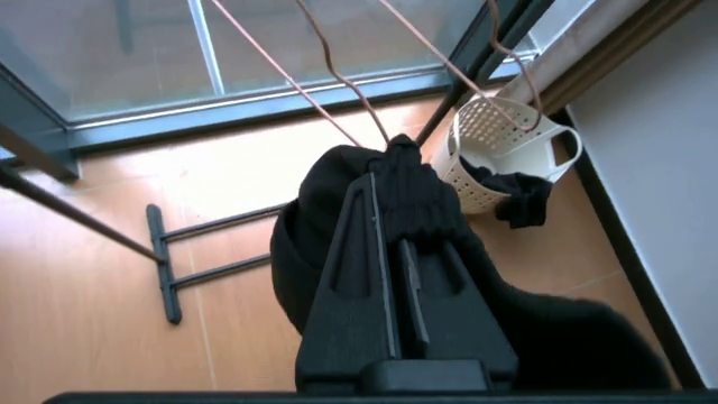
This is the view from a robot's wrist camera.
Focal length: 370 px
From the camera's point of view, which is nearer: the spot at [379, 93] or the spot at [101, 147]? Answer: spot at [101, 147]
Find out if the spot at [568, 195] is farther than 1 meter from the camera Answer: yes
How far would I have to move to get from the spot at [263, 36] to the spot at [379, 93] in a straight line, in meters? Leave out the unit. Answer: 0.55
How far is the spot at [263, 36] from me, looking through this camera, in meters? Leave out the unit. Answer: 1.17
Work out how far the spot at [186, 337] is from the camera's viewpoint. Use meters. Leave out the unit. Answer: 1.17
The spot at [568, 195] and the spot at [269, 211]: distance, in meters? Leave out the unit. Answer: 1.32
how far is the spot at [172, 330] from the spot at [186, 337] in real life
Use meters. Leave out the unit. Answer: 0.05
